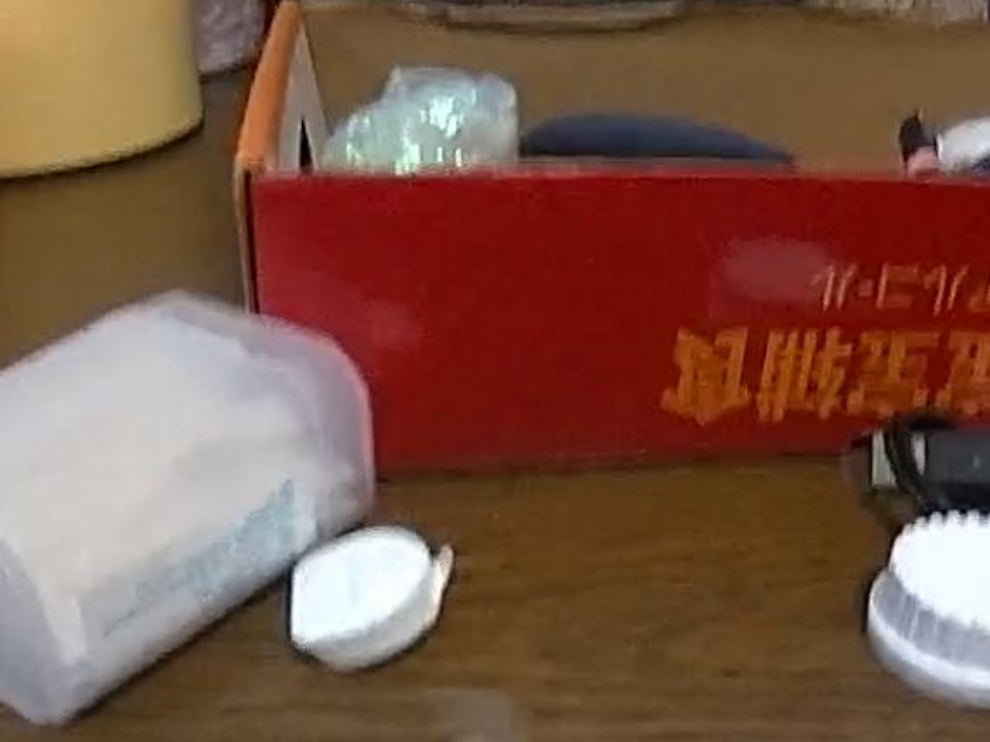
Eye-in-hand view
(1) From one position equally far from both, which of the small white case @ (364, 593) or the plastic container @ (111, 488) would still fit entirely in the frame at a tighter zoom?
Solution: The small white case
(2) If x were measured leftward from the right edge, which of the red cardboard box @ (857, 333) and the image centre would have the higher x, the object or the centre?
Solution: The centre
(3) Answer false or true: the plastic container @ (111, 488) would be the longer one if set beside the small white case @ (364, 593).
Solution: True
